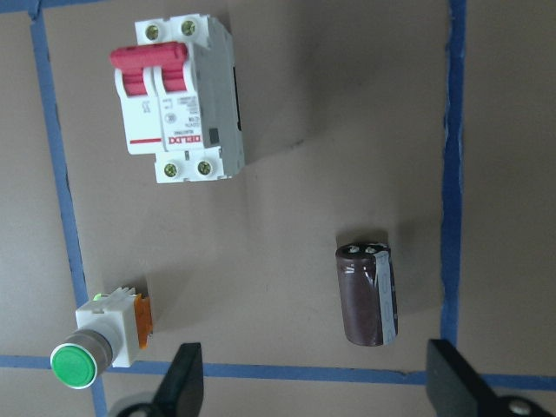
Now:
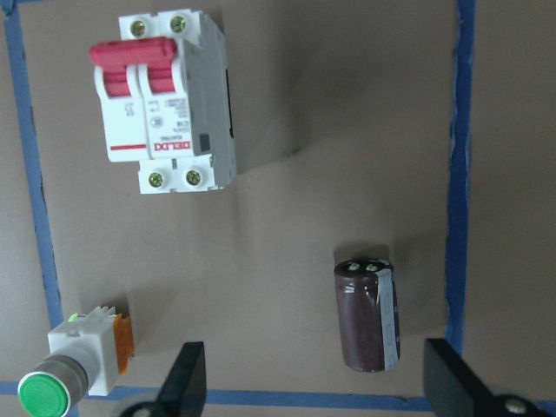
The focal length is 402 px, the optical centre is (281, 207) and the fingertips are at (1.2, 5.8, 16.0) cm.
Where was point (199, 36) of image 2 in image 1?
[207, 38]
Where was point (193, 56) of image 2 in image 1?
[202, 58]
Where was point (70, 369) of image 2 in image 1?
[97, 342]
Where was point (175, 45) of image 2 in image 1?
[185, 49]
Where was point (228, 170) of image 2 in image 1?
[237, 161]
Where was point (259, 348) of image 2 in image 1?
[268, 326]
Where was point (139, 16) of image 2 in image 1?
[153, 21]
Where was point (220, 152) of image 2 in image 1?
[228, 144]
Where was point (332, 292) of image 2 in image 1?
[334, 273]
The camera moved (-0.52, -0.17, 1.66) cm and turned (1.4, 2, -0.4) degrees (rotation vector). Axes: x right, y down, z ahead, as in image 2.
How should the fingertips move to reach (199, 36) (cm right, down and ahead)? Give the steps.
Match in image 1: (207, 38)
Lens distortion: small
Without the rotation = (207, 38) rotated by (-1.4, -2, 0.4) degrees = (194, 48)
Shift in y = 48 − 36 = 12 px
Pixels from centre = 48 − 207 = -159 px
Depth = (focal length × move down − pixels from centre × move ahead) / shift = (402 × (-0.17) − (-159) × 1.66) / 12 = (-68.34 − (-263.94)) / 12 = 195.6 / 12 = 16.3 cm
Right of the camera = (x − centre x) × depth / focal length = (199 − 281) × 16.3 / 402 = -3.3 cm
Down from the camera = (y − centre y) × depth / focal length = (36 − 207) × 16.3 / 402 = -6.9 cm
Offset = (right, down, depth) − fingertips = (-3.3, -6.9, 16.3) − (1.2, 5.8, 16.0) = (-4.5, -12.7, 0.3) cm
Is that point where the fingertips would close? no
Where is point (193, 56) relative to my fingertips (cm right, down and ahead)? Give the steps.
Match in image 1: (202, 58)
Lens distortion: small
Without the rotation = (202, 58) rotated by (-1.4, -2, 0.4) degrees = (189, 67)
Shift in y = 67 − 56 = 11 px
Pixels from centre = 67 − 207 = -140 px
Depth = (focal length × move down − pixels from centre × move ahead) / shift = (402 × (-0.17) − (-140) × 1.66) / 11 = (-68.34 − (-232.4)) / 11 = 164.06 / 11 = 14.9 cm
Right of the camera = (x − centre x) × depth / focal length = (193 − 281) × 14.9 / 402 = -3.3 cm
Down from the camera = (y − centre y) × depth / focal length = (56 − 207) × 14.9 / 402 = -5.6 cm
Offset = (right, down, depth) − fingertips = (-3.3, -5.6, 14.9) − (1.2, 5.8, 16.0) = (-4.5, -11.4, -1.1) cm
Is that point where the fingertips would close? no
